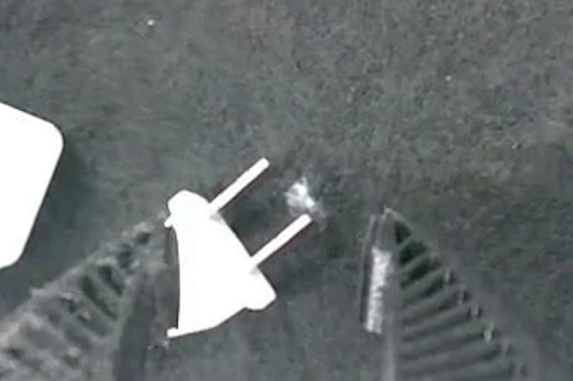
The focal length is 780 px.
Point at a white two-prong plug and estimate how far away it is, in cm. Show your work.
Pixel: (222, 281)
Endpoints: (209, 201), (252, 308)
Span in pixels = √((252 - 209)² + (308 - 201)²) = 115 px
Physical span ≈ 2.1 cm
Distance = focal length × physical span / span in pixels = 780 × 2.1 / 115 = 14.2 cm
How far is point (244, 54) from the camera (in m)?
0.150
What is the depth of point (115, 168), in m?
0.153
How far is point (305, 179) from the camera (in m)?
0.147
